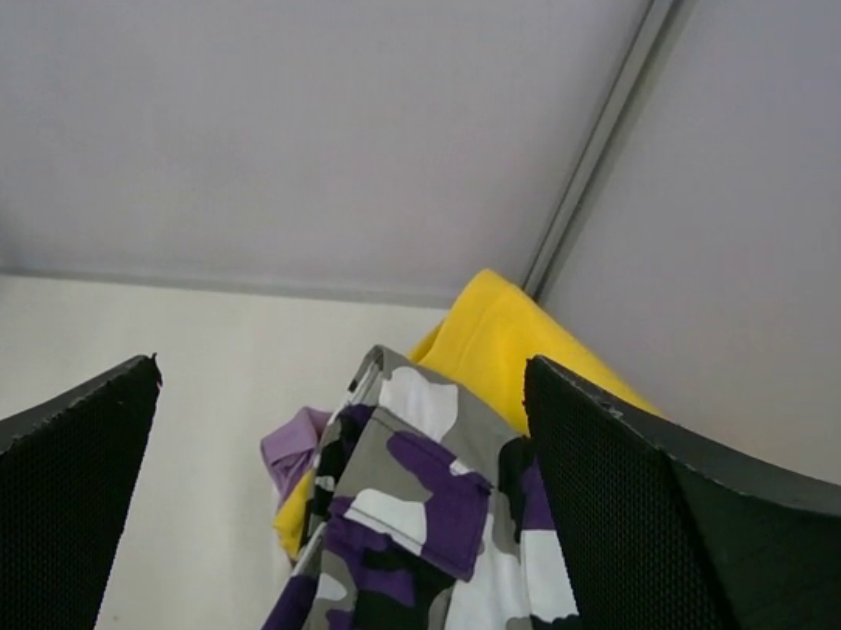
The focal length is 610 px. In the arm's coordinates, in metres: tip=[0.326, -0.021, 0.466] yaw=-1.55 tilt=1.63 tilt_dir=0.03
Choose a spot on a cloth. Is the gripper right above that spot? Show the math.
Cloth: at (287, 447)
Spot straight below the gripper: (307, 609)
Error right in the image: about -0.017 m
Error up in the image: about 0.106 m
Image right, in the arm's axes = (cos(yaw), sin(yaw)) = (cos(-1.55), sin(-1.55)) = (0.021, -1.000)
Image up, in the arm's axes = (-sin(yaw), cos(yaw)) = (1.000, 0.021)
Move = error right * image right + error up * image up = -0.017 * (0.021, -1.000) + 0.106 * (1.000, 0.021) = (0.106, 0.019) m
Target = tip + move = (0.326, -0.021) + (0.106, 0.019) = (0.432, -0.002) m
Length of the move = sqrt(0.106^2 + 0.019^2) = 0.108 m
Lined up (within 0.02 m)? 0.108 >= 0.02, so no
